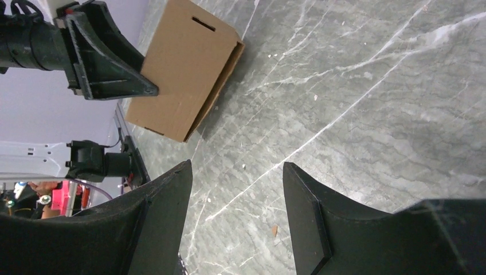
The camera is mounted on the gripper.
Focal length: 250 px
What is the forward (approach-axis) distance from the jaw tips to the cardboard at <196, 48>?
0.199 metres
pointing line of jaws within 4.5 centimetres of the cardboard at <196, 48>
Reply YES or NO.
NO
